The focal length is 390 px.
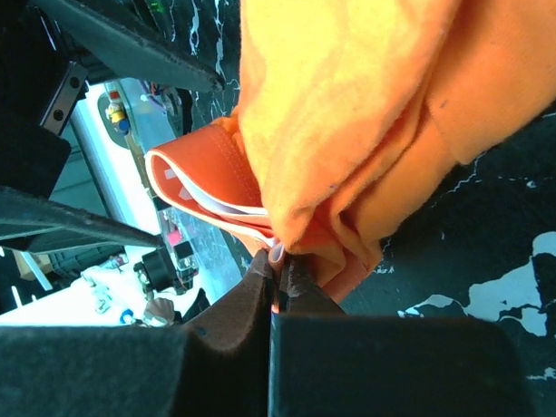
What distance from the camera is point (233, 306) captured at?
9.0 centimetres

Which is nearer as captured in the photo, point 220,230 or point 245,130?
point 245,130

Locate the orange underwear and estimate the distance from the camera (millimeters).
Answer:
(352, 101), 82 millimeters

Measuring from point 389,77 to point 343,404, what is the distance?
0.201ft

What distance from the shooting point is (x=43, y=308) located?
2.214 metres

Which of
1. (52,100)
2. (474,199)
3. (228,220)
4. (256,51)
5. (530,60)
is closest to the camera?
(530,60)

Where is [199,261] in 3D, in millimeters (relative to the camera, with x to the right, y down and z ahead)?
(-150, 102, 761)

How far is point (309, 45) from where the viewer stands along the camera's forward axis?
9.8cm

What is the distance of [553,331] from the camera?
88 mm

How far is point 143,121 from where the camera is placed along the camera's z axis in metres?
0.660

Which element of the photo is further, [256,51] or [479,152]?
[256,51]

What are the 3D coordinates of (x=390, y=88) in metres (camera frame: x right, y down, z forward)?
(0.022, -0.023, 0.075)

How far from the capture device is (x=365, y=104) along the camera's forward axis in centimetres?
8.0

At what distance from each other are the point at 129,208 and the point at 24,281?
0.916 m

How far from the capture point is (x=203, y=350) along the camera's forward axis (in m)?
0.041

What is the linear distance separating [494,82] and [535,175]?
0.023m

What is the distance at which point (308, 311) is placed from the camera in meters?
0.085

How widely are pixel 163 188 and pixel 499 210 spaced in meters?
0.114
